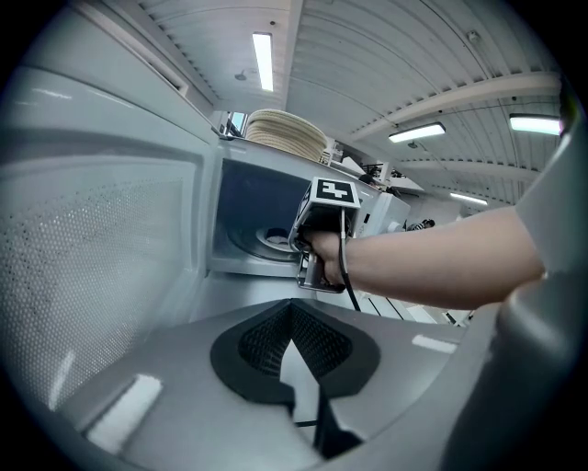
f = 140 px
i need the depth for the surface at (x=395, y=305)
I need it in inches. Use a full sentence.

The surface at (x=395, y=305) appears at a camera distance of 12.2 in.

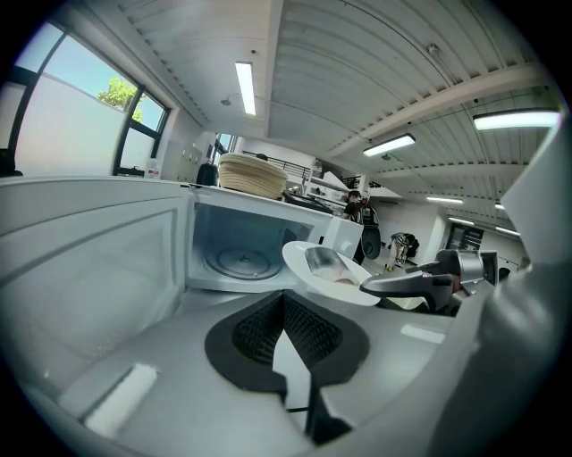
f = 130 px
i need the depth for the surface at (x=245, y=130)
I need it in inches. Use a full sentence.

The surface at (x=245, y=130) appears at a camera distance of 118.4 in.

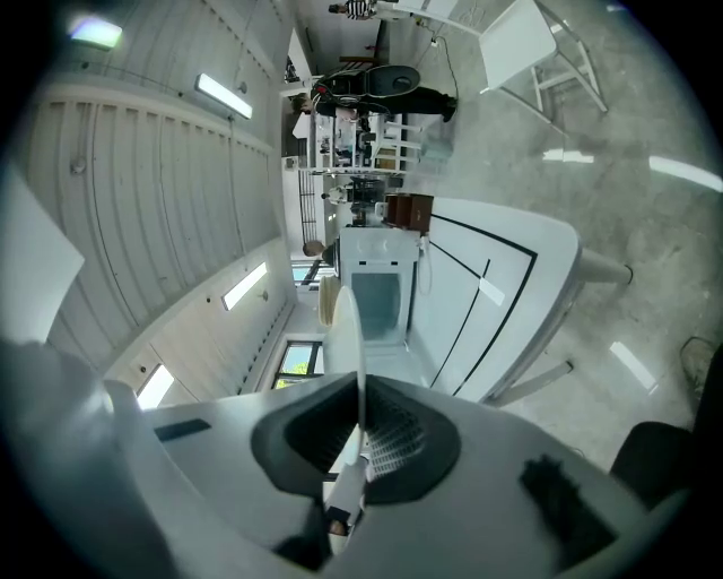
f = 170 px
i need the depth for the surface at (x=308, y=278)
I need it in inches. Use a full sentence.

The surface at (x=308, y=278) appears at a camera distance of 195.4 in.

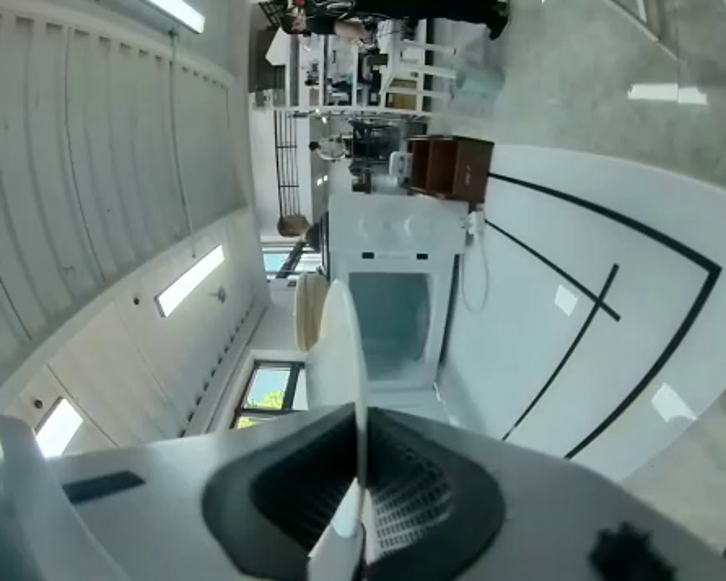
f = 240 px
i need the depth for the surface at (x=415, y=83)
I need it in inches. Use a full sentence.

The surface at (x=415, y=83) appears at a camera distance of 97.7 in.

